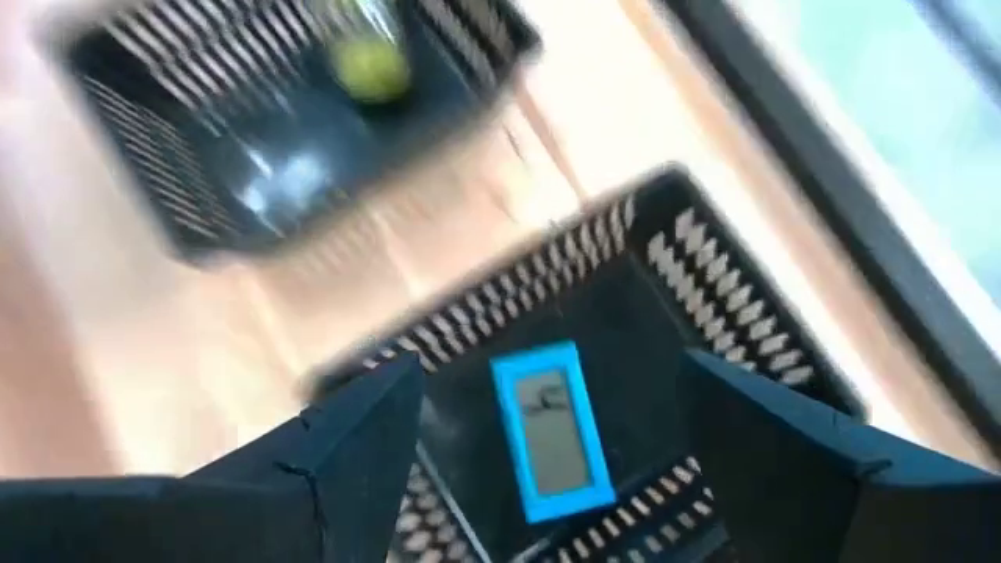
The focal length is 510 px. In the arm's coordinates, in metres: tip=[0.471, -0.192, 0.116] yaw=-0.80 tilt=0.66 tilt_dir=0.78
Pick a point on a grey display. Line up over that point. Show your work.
Grey display: pixel (554, 444)
Spot straight below the gripper: (539, 399)
Gap right in the image: about 0.006 m
Gap up in the image: about -0.018 m
Image right, in the arm's axes = (cos(yaw), sin(yaw)) = (cos(-0.80), sin(-0.80)) = (0.697, -0.717)
Image up, in the arm's axes = (-sin(yaw), cos(yaw)) = (0.717, 0.697)
Move = gap right * image right + gap up * image up = 0.006 * (0.697, -0.717) + (-0.018) * (0.717, 0.697) = (-0.009, -0.017) m
New position = tip + move = (0.471, -0.192) + (-0.009, -0.017) = (0.462, -0.209) m
Distance to move = sqrt((-0.009)^2 + (-0.017)^2) = 0.019 m
Lined up before the move (within 0.02 m)? 0.019 < 0.02, so yes
